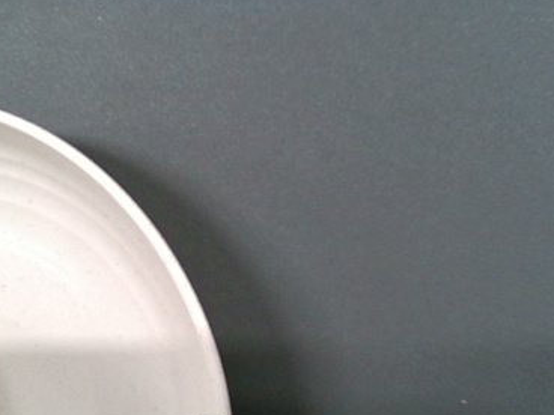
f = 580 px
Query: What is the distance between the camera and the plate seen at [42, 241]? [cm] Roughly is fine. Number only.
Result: 17
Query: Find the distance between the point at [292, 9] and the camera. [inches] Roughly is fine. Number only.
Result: 7
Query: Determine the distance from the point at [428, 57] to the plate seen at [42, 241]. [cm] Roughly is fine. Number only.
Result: 12
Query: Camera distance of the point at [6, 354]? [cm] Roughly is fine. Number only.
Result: 17
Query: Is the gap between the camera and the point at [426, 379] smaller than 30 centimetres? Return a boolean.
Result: True
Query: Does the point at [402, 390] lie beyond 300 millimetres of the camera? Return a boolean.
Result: False
